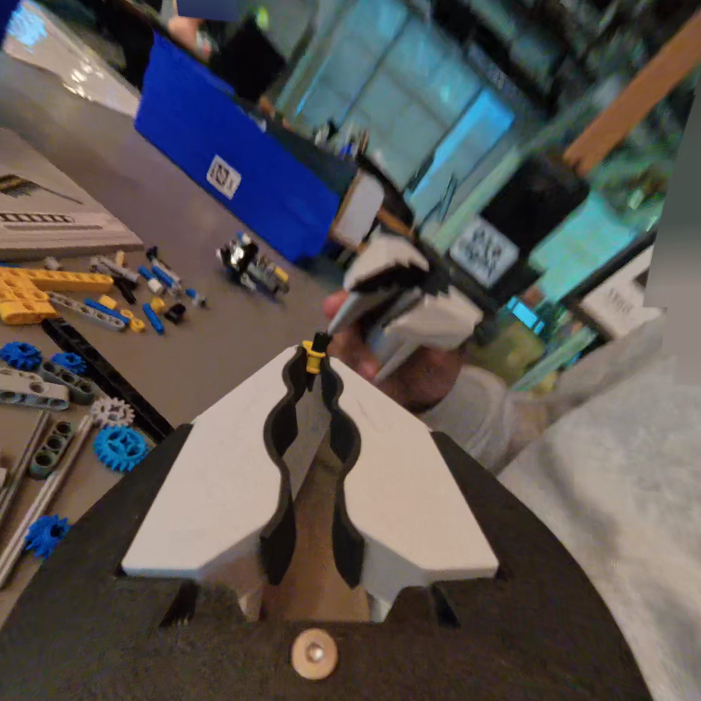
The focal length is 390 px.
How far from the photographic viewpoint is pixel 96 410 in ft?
0.512

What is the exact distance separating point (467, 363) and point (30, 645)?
4.297m

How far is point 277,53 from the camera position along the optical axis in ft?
7.568

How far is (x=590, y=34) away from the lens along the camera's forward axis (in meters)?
3.830

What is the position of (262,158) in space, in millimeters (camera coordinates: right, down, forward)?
(-109, -226, 488)

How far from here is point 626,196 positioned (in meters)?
5.087

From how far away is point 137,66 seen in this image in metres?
2.294

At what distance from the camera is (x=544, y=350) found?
444.2 centimetres

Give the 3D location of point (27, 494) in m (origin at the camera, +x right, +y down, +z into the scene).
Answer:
(-0.111, 0.050, 0.120)

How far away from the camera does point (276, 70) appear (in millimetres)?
2385

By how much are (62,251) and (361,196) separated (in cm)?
39.2

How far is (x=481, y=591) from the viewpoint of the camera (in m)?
0.059

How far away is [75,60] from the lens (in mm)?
554

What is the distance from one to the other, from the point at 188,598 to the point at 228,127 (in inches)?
21.14

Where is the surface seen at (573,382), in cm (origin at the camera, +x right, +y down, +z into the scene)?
(20.0, 3.3, 36.6)
